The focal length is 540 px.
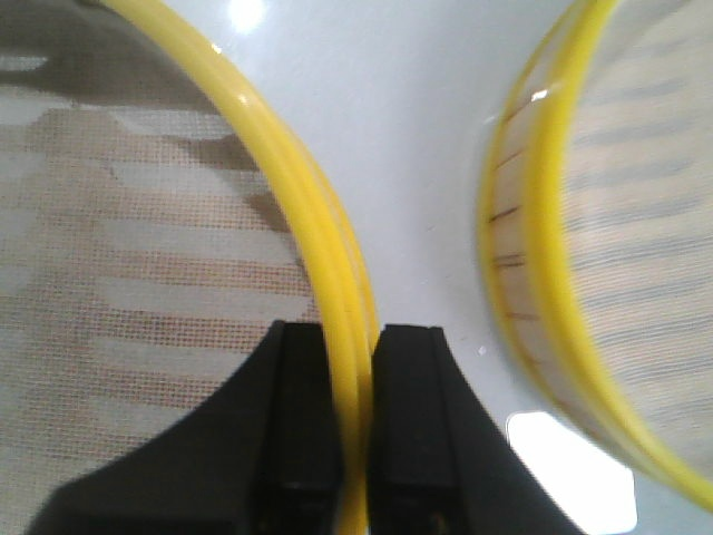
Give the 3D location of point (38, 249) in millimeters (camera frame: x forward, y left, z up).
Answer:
(188, 109, -2)

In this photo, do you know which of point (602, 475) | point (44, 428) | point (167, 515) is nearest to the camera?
point (167, 515)

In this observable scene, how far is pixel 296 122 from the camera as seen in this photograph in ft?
0.72

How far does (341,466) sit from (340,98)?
0.17 m

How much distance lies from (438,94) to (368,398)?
0.16m

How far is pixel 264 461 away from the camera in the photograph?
0.242 ft

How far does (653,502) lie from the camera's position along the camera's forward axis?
0.700 feet

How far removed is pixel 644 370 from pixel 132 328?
0.570ft

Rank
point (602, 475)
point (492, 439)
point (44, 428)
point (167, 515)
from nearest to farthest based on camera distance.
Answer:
point (167, 515), point (492, 439), point (44, 428), point (602, 475)

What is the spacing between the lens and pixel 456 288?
0.22 m

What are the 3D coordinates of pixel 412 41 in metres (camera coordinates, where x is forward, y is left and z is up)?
(0.223, -0.022, 0.082)

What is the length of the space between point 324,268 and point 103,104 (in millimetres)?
137

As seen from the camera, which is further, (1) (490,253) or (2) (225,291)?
(1) (490,253)

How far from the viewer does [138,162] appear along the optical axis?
0.19 meters

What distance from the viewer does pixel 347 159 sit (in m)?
0.22

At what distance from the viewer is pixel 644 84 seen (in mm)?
193

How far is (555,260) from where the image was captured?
0.501 ft

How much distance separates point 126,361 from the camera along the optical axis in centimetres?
18.1

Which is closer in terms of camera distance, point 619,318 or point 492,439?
point 492,439

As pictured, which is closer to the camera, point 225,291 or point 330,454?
point 330,454

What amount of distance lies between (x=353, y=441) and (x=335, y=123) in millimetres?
153

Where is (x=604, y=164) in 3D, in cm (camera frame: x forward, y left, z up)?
(19.2, -8.6, 2.7)

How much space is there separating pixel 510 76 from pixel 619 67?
1.69 inches
